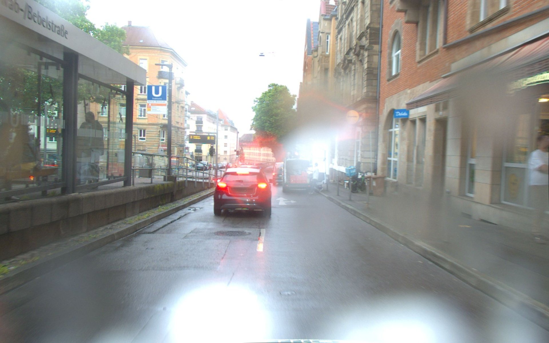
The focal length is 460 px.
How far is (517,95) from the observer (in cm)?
990

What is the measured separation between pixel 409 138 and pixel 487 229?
839 cm

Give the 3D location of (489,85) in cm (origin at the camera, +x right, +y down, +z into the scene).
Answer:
(387, -147, 848)

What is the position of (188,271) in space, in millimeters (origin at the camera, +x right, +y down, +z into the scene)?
(-1357, 1469, 6891)

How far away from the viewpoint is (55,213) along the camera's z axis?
754 centimetres

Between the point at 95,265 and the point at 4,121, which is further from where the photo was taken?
the point at 95,265

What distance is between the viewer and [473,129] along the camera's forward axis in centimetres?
1279

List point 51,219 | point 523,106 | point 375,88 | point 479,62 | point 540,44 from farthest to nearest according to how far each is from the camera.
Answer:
point 375,88
point 479,62
point 523,106
point 540,44
point 51,219

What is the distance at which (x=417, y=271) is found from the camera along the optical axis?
721 centimetres

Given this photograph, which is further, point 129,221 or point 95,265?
point 129,221

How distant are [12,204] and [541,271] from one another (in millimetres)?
7679

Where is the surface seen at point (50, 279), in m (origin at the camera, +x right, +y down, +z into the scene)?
(-3.14, 1.46, 6.34)

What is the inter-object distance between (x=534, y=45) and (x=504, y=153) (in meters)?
2.80

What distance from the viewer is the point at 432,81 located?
15.6 meters

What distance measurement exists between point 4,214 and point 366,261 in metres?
5.56

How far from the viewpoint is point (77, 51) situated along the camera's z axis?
26.8ft

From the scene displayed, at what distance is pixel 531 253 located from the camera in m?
7.45

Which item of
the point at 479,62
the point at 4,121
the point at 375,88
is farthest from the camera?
the point at 375,88

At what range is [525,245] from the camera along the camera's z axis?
8089mm

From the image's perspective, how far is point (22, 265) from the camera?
6.42 metres

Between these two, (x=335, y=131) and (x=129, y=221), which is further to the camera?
(x=335, y=131)

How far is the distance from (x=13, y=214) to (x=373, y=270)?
5.23 metres

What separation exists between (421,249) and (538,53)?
150 inches
